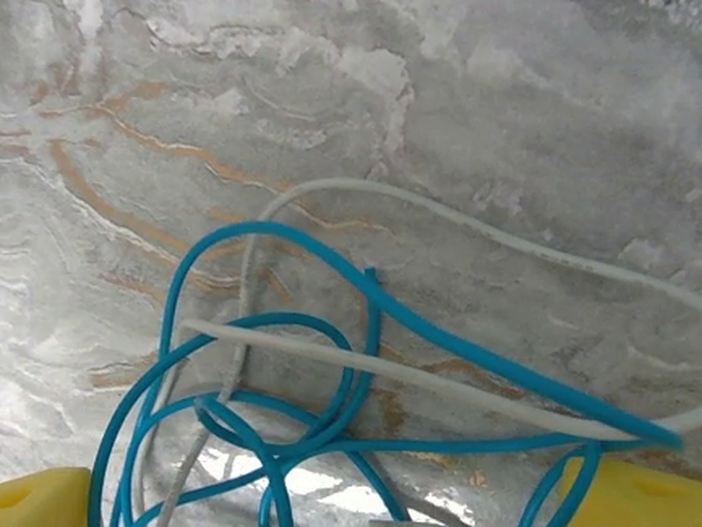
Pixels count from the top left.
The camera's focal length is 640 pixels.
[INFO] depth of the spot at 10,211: 133 mm
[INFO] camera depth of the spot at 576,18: 95 mm
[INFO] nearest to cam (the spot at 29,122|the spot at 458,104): The spot at 458,104
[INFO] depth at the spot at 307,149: 110 mm
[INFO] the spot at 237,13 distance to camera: 112 mm
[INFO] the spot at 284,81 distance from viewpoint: 110 mm
